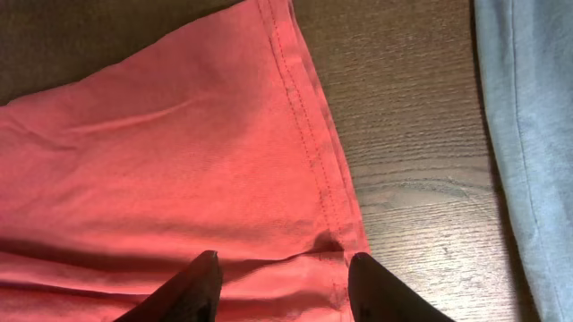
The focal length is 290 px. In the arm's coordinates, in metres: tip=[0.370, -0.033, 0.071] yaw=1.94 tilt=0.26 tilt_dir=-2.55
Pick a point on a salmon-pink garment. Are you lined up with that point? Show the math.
Salmon-pink garment: pixel (172, 157)
Spot straight below the gripper: (292, 195)
Offset right in the picture ≈ -0.072 m
Offset up in the picture ≈ 0.021 m
Picture right, in the arm's axes = (cos(yaw), sin(yaw)) = (cos(1.94), sin(1.94)) = (-0.361, 0.933)
Picture up, in the arm's axes = (-sin(yaw), cos(yaw)) = (-0.933, -0.361)
Move = offset right × picture right + offset up × picture up = -0.072 × (-0.361, 0.933) + 0.021 × (-0.933, -0.361) = (0.006, -0.075) m
Target = tip + move = (0.370, -0.033) + (0.006, -0.075) = (0.376, -0.108) m
Length of the move = √(0.006² + (-0.075)²) = 0.075 m
Lined up (within 0.02 m)? 0.075 ≥ 0.02, so no
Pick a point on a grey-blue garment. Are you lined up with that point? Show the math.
Grey-blue garment: pixel (524, 26)
Spot straight below the gripper: (292, 195)
Offset right in the picture ≈ 0.114 m
Offset up in the picture ≈ 0.091 m
Picture right, in the arm's axes = (cos(yaw), sin(yaw)) = (cos(1.94), sin(1.94)) = (-0.361, 0.933)
Picture up, in the arm's axes = (-sin(yaw), cos(yaw)) = (-0.933, -0.361)
Move = offset right × picture right + offset up × picture up = 0.114 × (-0.361, 0.933) + 0.091 × (-0.933, -0.361) = (-0.126, 0.074) m
Target = tip + move = (0.370, -0.033) + (-0.126, 0.074) = (0.244, 0.041) m
Length of the move = √((-0.126)² + 0.074²) = 0.146 m
Lined up (within 0.02 m)? 0.146 ≥ 0.02, so no
